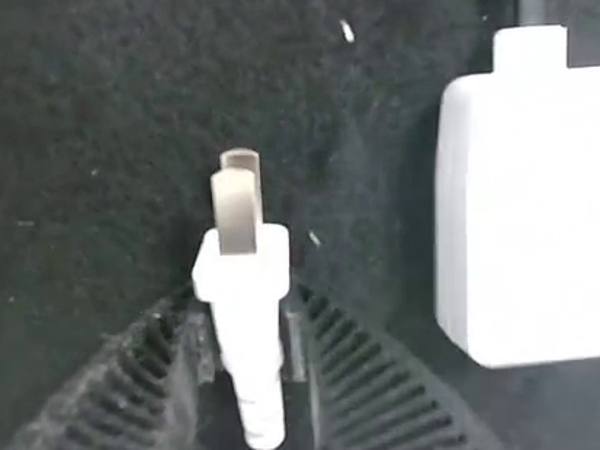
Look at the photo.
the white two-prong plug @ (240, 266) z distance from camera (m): 0.109
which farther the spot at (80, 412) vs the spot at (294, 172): spot at (294, 172)
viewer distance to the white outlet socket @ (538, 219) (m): 0.108
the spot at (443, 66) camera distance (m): 0.120
